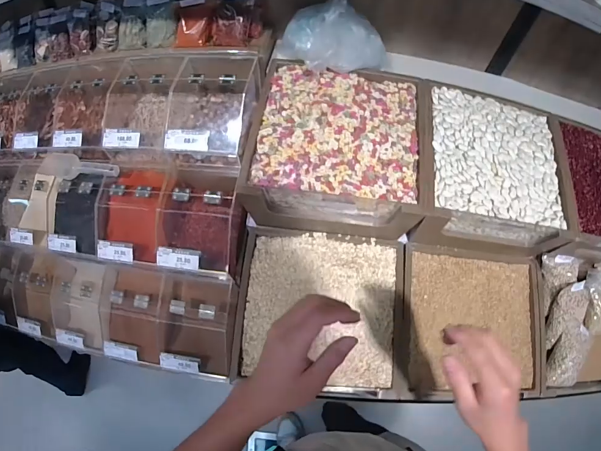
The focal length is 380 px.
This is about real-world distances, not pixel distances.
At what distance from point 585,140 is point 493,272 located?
423mm

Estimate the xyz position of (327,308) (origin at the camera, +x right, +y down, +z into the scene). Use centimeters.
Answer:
(2.5, 7.6, 34.0)

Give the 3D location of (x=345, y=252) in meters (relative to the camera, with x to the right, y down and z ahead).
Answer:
(0.097, 0.058, 0.806)

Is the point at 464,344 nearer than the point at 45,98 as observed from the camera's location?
Yes

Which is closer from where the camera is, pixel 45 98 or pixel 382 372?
pixel 382 372

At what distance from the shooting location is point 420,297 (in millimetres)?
777

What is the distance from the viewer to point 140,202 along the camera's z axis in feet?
2.67

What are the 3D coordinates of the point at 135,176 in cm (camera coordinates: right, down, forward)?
(-40.7, -12.2, 84.7)

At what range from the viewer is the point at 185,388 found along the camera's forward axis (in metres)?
1.36

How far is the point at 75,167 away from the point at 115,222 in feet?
0.58

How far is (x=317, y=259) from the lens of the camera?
31.01 inches

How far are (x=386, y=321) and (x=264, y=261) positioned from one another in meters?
0.29

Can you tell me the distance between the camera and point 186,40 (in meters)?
0.78

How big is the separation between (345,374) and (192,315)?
1.359ft

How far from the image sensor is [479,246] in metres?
0.77

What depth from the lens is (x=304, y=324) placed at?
12.91 inches

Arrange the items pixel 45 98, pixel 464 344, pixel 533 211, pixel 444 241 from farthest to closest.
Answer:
1. pixel 45 98
2. pixel 444 241
3. pixel 533 211
4. pixel 464 344

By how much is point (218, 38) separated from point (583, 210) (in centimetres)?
92.1

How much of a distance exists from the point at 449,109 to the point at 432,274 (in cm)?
37.3

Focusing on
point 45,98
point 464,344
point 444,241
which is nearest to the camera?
point 464,344

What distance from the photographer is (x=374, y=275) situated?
0.79m

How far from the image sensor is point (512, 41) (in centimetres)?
71.5
